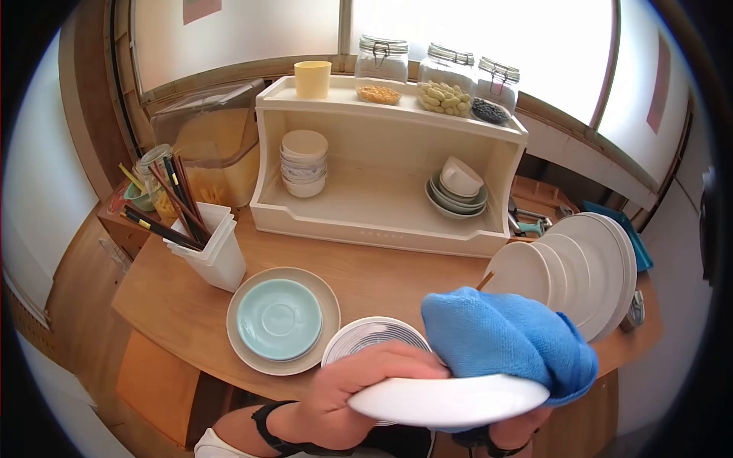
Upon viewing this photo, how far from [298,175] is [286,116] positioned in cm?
20.7

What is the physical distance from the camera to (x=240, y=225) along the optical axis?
0.523m

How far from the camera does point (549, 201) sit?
0.604 meters

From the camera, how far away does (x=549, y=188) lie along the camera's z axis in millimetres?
645

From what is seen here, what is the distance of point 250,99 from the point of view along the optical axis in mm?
467

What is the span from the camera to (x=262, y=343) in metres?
0.318

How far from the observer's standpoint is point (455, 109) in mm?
393

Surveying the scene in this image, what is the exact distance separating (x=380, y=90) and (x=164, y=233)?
18.35 inches

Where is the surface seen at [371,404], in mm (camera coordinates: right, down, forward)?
(7, 108, 113)

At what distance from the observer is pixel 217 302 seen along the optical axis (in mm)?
371

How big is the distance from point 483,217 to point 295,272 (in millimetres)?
459

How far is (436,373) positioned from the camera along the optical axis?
0.122 metres

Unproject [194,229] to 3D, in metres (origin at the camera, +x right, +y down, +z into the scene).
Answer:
(-0.288, 0.005, 0.336)

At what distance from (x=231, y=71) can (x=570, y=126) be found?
1.039m

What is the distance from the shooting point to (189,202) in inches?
12.69

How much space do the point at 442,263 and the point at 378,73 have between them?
1.294 feet

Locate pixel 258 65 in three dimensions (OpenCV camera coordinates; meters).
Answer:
(-0.278, -0.444, 0.488)

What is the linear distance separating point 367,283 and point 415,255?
0.117m
